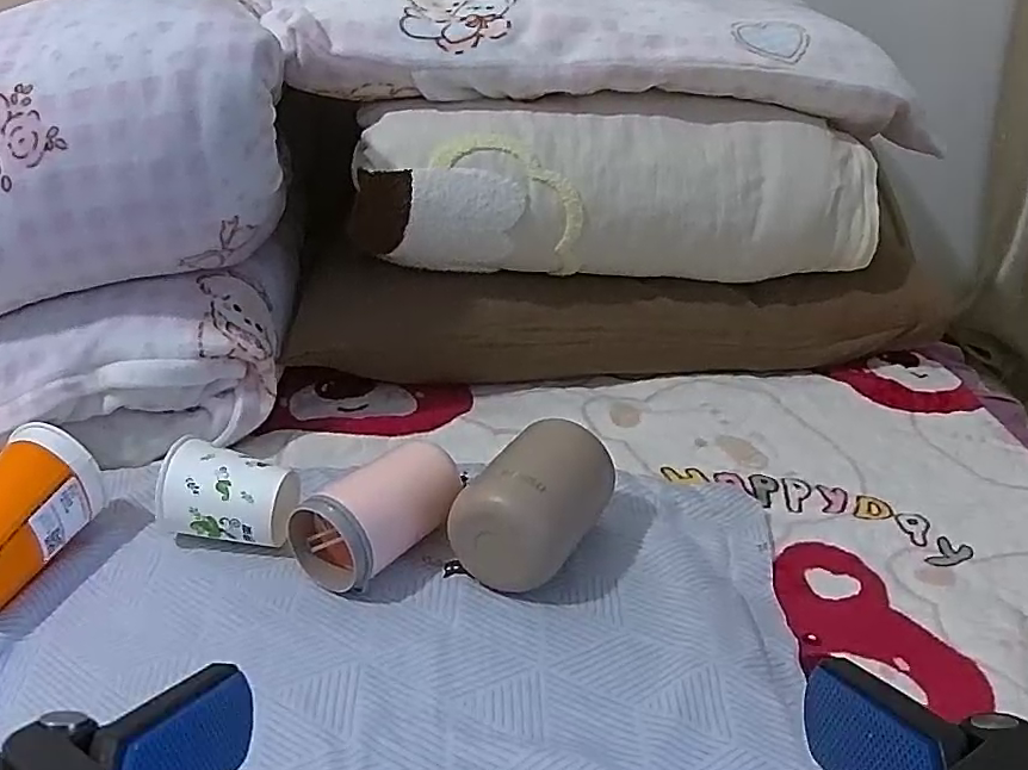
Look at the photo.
To pass between the orange cup near (10, 525) and the pink cup near (376, 515) without going around either, which side of the orange cup near (10, 525) should the fingers skim past, left or right? -> right
Rotate the picture so its left edge becomes the top. Is the pink cup near (376, 515) now below or above the orange cup near (10, 525)? -> below
